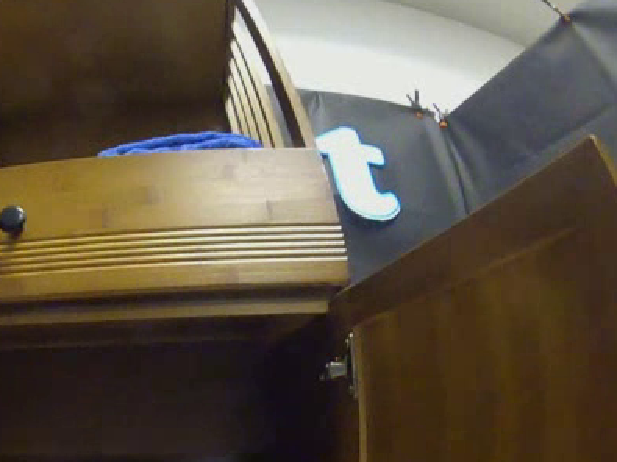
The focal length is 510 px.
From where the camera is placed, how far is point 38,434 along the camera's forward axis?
58.1 cm

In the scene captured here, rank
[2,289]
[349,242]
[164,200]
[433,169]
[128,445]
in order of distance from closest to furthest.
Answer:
[2,289], [164,200], [128,445], [349,242], [433,169]

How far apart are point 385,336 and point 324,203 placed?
0.509 ft

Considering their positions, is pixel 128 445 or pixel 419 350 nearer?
pixel 419 350

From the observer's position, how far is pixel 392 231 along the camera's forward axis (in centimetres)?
118.5

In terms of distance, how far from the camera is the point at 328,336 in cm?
43.3

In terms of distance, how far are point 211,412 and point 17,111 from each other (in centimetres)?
71.8

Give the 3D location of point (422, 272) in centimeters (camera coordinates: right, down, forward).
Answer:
(7.4, 2.4, 31.5)

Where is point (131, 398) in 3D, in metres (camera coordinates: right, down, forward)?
(-0.251, 0.279, 0.657)

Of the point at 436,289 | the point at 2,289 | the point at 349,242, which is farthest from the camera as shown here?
the point at 349,242

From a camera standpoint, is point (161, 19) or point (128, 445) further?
point (161, 19)

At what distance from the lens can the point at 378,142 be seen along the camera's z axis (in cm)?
133.5

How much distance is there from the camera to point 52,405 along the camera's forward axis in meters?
0.611

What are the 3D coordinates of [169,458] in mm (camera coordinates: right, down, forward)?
(-182, 370, 633)

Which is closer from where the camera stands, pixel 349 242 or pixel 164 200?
pixel 164 200

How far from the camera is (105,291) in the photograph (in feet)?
1.193

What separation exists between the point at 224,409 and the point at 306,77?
1.104 metres

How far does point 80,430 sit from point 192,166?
18.72 inches

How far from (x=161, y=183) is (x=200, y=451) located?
470 mm

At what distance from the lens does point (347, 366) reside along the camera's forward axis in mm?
390

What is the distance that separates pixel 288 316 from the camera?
1.413ft

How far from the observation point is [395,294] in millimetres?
340

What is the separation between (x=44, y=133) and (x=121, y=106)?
159 millimetres
